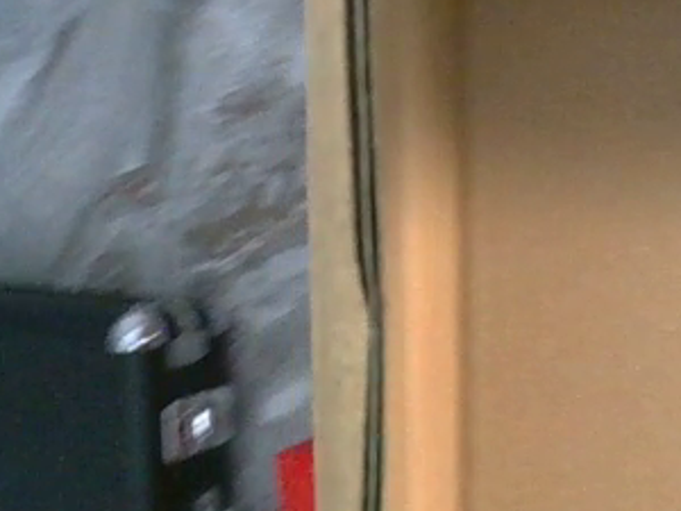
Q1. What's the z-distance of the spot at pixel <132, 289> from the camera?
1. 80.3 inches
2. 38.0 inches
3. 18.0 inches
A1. 3

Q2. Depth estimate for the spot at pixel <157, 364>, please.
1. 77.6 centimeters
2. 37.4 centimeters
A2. 2

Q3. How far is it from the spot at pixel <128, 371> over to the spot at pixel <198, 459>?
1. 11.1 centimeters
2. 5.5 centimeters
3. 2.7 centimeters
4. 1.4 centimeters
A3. 2

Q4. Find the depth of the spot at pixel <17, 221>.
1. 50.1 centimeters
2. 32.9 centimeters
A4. 1

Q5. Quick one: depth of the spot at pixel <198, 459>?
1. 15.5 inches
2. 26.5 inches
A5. 1

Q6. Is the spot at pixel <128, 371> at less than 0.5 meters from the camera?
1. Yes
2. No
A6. 1

